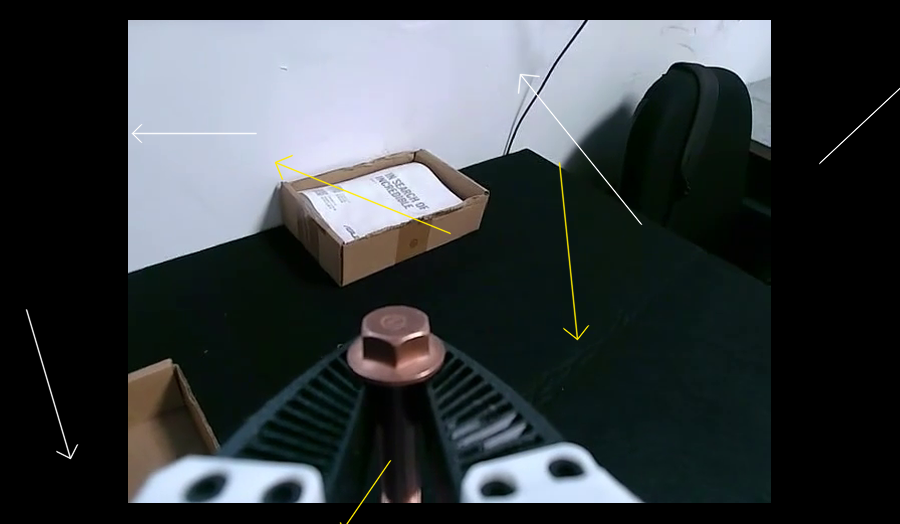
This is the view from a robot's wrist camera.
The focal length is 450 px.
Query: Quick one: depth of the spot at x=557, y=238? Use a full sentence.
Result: Looking through the camera, the spot at x=557, y=238 is about 599 mm away.
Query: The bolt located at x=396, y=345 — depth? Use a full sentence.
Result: The bolt located at x=396, y=345 lies at roughly 103 mm from the camera.
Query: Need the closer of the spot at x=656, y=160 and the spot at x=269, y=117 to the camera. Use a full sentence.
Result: Between the spot at x=656, y=160 and the spot at x=269, y=117, the lens is nearest to the spot at x=269, y=117.
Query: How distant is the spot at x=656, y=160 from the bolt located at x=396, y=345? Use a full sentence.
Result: The estimated distance from the spot at x=656, y=160 to the bolt located at x=396, y=345 is 741 mm.
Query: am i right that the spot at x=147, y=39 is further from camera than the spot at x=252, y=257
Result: Nope.
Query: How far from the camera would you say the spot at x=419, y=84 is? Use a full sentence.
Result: The estimated depth of the spot at x=419, y=84 from the camera is 551 mm.
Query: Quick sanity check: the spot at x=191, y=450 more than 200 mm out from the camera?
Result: Yep.
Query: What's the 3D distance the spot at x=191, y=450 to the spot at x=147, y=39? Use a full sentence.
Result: Between the spot at x=191, y=450 and the spot at x=147, y=39, the distance is 327 mm.
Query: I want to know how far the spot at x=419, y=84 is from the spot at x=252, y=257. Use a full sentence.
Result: From the spot at x=419, y=84 to the spot at x=252, y=257 it is 283 mm.
